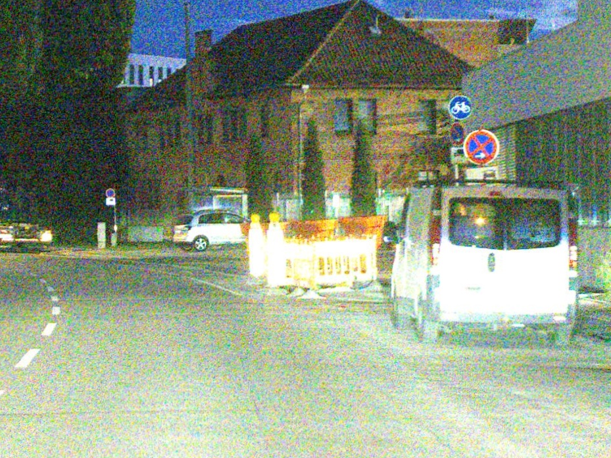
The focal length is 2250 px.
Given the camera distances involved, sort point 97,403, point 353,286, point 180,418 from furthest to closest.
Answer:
point 353,286
point 97,403
point 180,418

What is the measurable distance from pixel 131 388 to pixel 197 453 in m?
5.71

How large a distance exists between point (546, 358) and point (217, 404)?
26.3 ft

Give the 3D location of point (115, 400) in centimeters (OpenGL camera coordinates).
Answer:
(-163, -146, -1924)

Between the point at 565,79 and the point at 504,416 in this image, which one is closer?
the point at 504,416

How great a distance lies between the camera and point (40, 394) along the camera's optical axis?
19888mm

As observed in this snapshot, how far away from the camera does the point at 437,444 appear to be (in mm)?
15691

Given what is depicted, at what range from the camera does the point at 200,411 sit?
18184mm

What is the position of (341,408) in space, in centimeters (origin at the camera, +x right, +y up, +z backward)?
(30, -148, -1873)

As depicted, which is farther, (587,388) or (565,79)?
(565,79)

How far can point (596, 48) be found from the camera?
43288 millimetres

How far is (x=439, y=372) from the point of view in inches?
920

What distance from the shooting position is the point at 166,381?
70.2 ft

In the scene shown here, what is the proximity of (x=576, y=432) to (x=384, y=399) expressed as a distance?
3.23 m

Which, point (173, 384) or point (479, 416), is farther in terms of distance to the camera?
point (173, 384)

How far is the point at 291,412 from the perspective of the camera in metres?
18.2

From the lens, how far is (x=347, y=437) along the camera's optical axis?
16140mm

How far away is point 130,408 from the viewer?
18.5 m

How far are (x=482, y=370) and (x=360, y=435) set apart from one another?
7.58 m

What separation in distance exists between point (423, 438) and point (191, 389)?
16.0 feet

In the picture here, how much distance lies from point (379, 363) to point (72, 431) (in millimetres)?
8752

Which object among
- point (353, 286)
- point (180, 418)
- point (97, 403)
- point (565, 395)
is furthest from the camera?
point (353, 286)

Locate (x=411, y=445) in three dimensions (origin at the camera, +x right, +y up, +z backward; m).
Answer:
(0.73, -1.49, -15.58)
